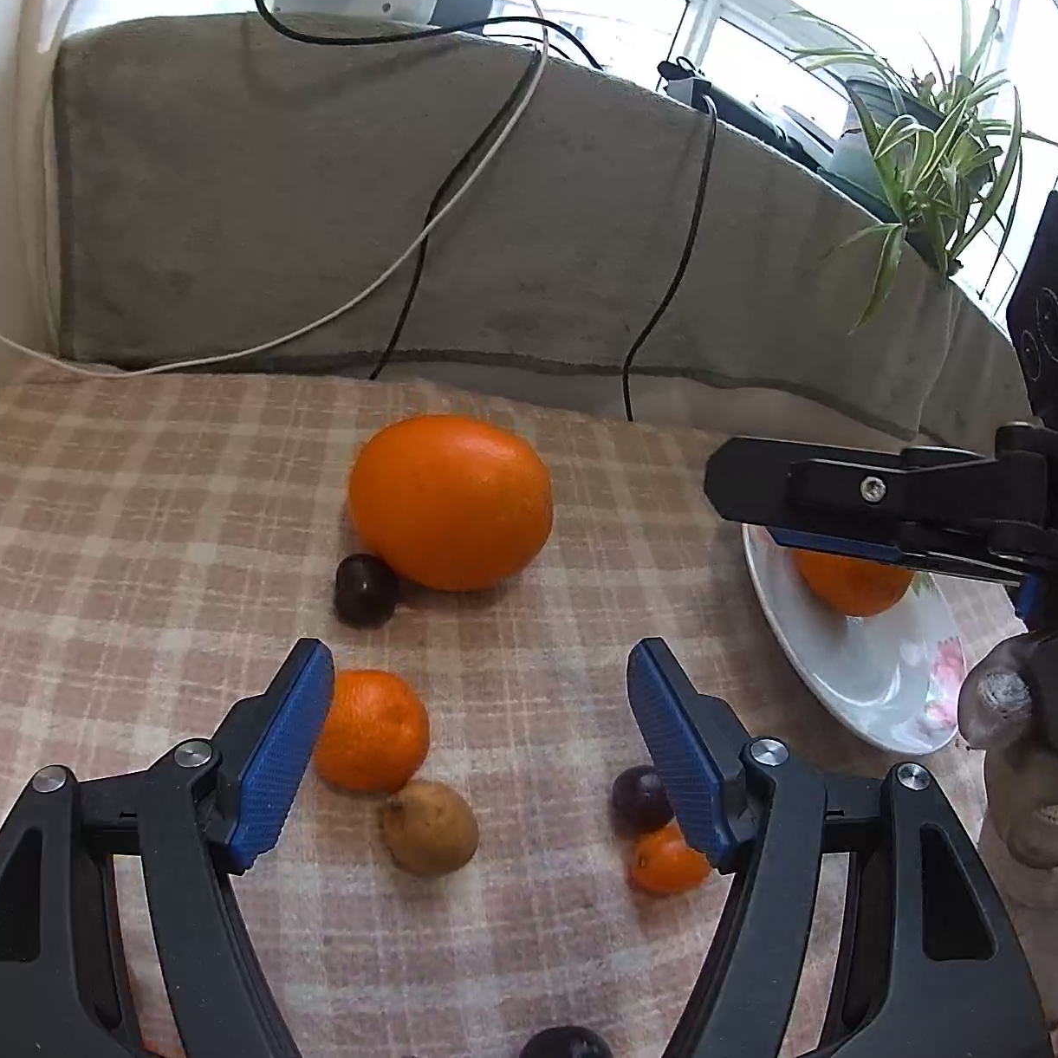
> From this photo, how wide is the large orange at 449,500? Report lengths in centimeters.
Approximately 7.5 cm.
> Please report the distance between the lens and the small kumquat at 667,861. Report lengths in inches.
5.1 in from the camera.
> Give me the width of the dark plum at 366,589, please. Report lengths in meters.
I'd put it at 0.023 m.
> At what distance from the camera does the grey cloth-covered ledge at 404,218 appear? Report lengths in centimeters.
I'd say 24.2 cm.
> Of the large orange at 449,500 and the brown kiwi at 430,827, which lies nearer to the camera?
The brown kiwi is nearer the lens.
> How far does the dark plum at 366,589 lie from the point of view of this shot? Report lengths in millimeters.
Somewhere near 182 mm.
